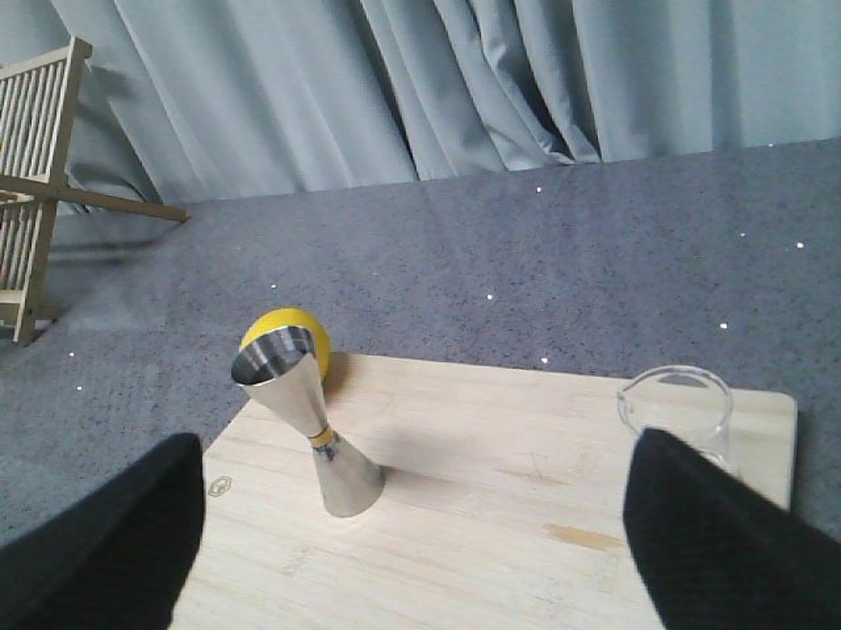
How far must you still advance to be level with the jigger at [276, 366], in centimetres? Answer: 21.5 centimetres.
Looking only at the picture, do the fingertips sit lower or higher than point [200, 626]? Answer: Higher.
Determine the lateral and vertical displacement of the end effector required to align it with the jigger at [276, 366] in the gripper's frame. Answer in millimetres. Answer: Left 78 millimetres, down 84 millimetres.
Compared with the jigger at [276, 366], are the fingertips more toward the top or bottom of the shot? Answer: Bottom.
